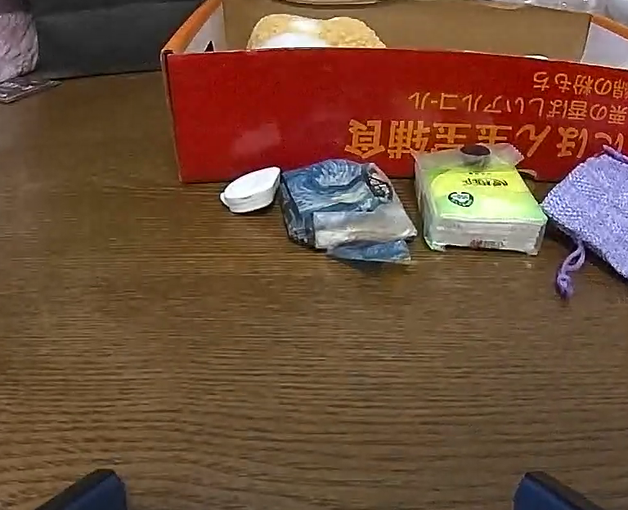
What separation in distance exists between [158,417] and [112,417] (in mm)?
15

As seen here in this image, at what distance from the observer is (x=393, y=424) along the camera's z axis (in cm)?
17.4

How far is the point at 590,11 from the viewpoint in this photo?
21.58 inches

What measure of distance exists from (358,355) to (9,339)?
0.426 feet

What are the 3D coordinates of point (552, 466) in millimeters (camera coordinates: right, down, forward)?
(69, 59, 158)

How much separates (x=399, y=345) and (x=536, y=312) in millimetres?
58

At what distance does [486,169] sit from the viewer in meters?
0.277

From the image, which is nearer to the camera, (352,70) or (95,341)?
(95,341)

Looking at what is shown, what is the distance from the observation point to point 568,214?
0.837ft

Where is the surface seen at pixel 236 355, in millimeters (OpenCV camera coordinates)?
(-26, 33, 202)

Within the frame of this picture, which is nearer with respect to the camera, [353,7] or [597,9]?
[353,7]

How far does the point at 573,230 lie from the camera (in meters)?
0.252

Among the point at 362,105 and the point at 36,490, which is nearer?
the point at 36,490

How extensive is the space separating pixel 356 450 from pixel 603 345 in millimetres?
104

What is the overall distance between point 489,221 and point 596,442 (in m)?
0.109

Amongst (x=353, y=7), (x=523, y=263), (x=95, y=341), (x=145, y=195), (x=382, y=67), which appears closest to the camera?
(x=95, y=341)

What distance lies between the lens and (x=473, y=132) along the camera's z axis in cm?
30.1

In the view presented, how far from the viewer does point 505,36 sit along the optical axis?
1.594ft

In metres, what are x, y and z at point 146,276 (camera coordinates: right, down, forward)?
(-0.068, 0.008, 0.241)

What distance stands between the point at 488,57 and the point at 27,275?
0.769ft

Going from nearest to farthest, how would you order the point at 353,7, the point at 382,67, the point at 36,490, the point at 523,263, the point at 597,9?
the point at 36,490
the point at 523,263
the point at 382,67
the point at 353,7
the point at 597,9

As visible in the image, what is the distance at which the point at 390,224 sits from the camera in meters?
0.254

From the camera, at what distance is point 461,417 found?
6.94 inches
